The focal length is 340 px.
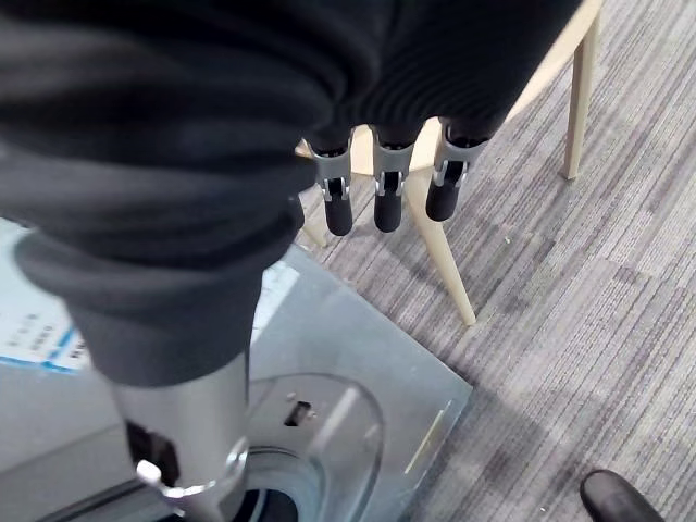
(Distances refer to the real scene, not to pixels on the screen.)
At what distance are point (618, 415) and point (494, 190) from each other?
17.81 inches

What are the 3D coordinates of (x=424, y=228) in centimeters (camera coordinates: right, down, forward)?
(11.3, -5.9, 41.7)

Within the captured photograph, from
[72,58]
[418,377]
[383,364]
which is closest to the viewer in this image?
[72,58]

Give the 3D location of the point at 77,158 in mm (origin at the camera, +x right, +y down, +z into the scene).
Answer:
(-34, -16, 46)

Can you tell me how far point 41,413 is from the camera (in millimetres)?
170

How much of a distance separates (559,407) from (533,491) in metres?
0.129

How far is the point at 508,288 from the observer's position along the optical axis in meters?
0.630

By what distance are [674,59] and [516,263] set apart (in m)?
0.526

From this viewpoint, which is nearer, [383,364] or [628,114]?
[383,364]

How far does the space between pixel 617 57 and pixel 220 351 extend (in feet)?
3.360

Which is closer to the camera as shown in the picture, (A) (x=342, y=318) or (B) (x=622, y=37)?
(A) (x=342, y=318)

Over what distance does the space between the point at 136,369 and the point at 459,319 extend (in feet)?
2.134

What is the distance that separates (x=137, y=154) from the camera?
4.6 cm

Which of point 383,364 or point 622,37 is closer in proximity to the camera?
point 383,364

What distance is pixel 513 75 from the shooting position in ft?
0.242

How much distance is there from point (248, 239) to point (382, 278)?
717mm

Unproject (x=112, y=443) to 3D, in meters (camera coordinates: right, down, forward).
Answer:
(-0.124, 0.094, 0.195)

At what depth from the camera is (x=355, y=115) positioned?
8.0 cm

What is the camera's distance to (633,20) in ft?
2.414

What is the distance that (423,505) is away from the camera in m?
0.561

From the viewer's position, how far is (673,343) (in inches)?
19.46

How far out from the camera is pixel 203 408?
7.5 centimetres

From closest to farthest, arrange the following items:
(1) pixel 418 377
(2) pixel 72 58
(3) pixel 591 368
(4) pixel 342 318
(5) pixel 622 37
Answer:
(2) pixel 72 58, (4) pixel 342 318, (1) pixel 418 377, (3) pixel 591 368, (5) pixel 622 37
